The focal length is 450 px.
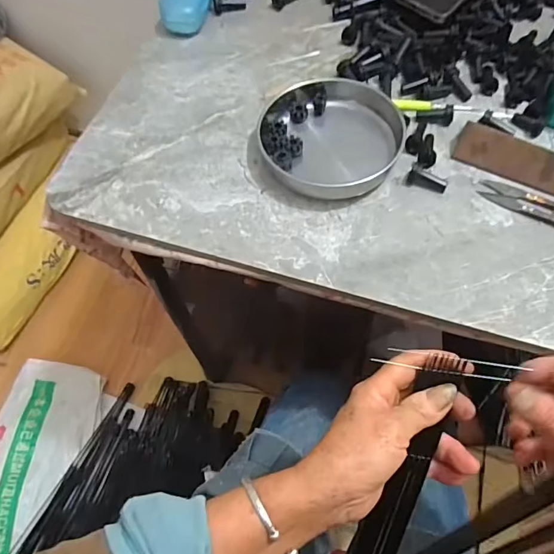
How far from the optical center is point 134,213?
17.77 inches

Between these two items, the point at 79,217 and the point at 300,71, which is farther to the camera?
the point at 300,71

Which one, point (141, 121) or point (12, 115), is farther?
point (12, 115)

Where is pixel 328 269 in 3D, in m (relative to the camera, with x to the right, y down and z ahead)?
(0.048, -0.005, 0.412)

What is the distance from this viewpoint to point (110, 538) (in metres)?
0.271

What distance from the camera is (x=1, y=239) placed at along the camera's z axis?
3.795ft

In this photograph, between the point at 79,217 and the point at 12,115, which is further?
the point at 12,115

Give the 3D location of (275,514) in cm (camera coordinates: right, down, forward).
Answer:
(-0.1, 14.8, 26.6)

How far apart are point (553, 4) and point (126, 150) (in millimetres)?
553

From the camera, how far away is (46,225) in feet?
1.585

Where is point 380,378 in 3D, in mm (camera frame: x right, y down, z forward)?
(75, 73, 313)

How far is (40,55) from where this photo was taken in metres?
1.250

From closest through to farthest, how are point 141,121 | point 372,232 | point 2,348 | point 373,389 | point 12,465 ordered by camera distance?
point 373,389
point 372,232
point 141,121
point 12,465
point 2,348

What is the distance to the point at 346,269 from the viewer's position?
1.355ft

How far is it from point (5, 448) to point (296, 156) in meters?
1.050

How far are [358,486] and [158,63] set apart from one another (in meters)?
0.508

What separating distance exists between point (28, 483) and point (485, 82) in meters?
1.211

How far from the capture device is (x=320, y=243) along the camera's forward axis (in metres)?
0.426

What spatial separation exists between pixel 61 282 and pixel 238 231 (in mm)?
1014

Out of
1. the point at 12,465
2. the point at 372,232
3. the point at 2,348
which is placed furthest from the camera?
the point at 2,348

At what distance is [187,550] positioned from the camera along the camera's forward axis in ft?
0.826

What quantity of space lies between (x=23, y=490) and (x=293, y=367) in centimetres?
69.5

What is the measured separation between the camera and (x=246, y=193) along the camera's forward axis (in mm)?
457
